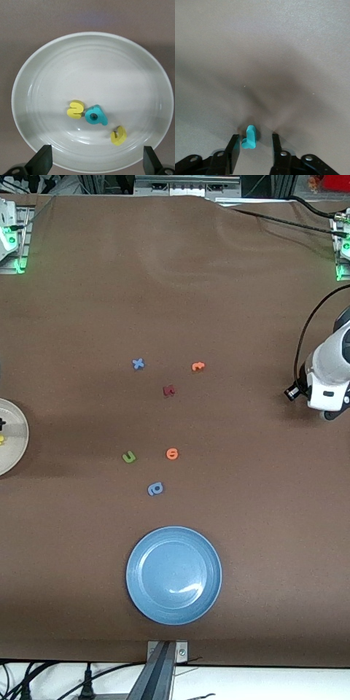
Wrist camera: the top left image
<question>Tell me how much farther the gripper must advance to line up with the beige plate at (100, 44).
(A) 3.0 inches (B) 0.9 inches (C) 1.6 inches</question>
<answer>(B) 0.9 inches</answer>
